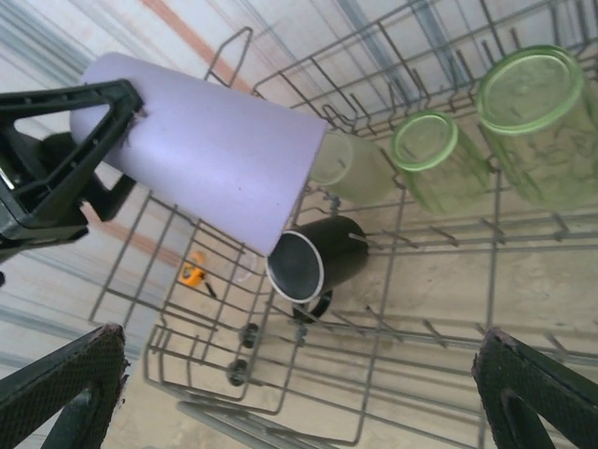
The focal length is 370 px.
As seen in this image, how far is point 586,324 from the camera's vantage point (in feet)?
1.007

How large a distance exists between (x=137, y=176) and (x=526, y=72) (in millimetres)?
257

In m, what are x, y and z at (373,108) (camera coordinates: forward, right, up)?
(0.636, 0.129, 0.199)

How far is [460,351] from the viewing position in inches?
14.12

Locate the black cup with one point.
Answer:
(313, 263)

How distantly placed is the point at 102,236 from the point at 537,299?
78.5 centimetres

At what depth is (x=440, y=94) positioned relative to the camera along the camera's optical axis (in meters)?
0.551

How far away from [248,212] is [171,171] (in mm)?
46

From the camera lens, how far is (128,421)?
0.664m

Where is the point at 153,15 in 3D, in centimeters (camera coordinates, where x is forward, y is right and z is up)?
(60.6, -24.1, 34.6)

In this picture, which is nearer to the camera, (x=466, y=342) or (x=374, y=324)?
(x=466, y=342)

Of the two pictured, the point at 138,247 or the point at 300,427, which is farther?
the point at 138,247

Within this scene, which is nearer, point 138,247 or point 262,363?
point 262,363

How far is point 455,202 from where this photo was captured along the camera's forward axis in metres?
0.376

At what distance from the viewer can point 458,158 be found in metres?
0.335

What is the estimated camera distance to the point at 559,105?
227 millimetres

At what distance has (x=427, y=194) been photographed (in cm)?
37.2

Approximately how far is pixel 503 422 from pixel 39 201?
198 millimetres
